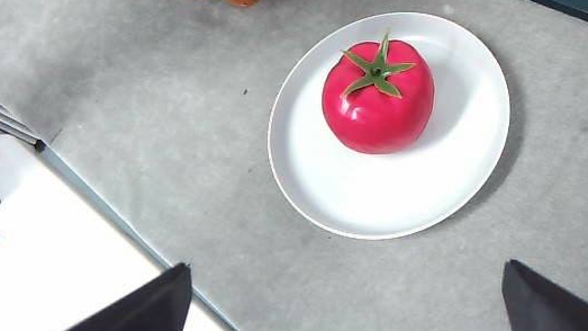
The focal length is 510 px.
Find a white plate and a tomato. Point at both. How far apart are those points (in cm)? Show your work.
White plate: pixel (359, 196), depth ≈ 37.8 cm
Tomato: pixel (377, 100), depth ≈ 33.6 cm
Difference across the image ≈ 6.8 cm
Depth difference = 37.8 - 33.6 = 4.2 cm
Total distance = √(difference across the image² + depth difference²) = √(6.8² + 4.2²) = 8.0 cm
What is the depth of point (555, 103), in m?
0.359
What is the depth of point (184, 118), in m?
0.465
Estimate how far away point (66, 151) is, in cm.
49.8
